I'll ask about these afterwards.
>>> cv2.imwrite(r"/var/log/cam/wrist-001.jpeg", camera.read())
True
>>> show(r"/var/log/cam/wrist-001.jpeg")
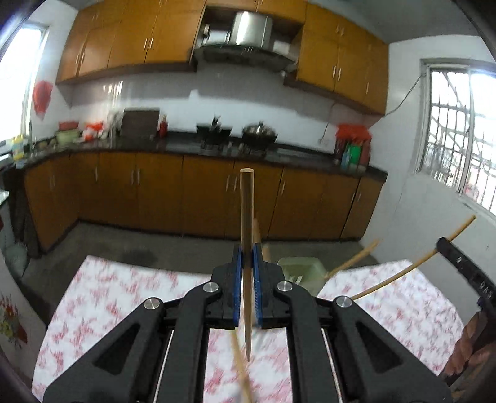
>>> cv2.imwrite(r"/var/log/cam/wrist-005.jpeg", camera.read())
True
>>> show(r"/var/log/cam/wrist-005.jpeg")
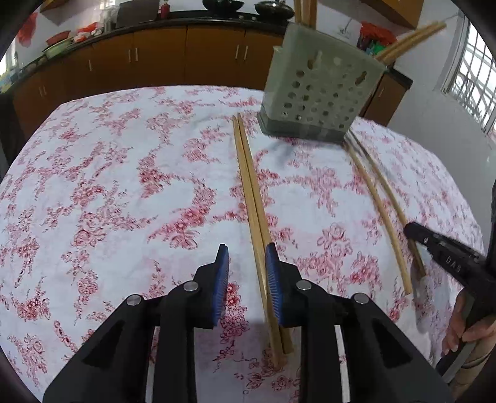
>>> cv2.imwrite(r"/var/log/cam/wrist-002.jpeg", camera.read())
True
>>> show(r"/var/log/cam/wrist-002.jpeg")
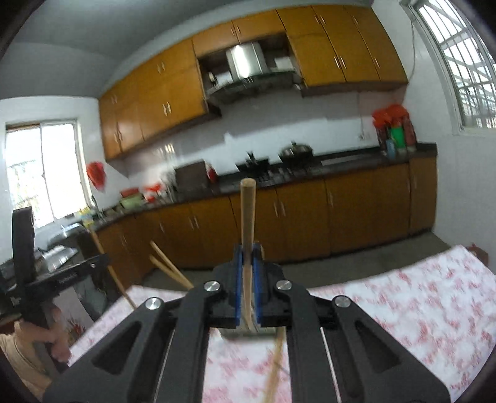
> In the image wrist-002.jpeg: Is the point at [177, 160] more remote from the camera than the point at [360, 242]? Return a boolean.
True
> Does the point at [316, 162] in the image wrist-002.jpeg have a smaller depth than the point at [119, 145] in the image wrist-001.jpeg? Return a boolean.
False
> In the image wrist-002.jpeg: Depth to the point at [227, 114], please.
6 feet.
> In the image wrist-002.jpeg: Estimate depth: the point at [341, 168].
4 feet.
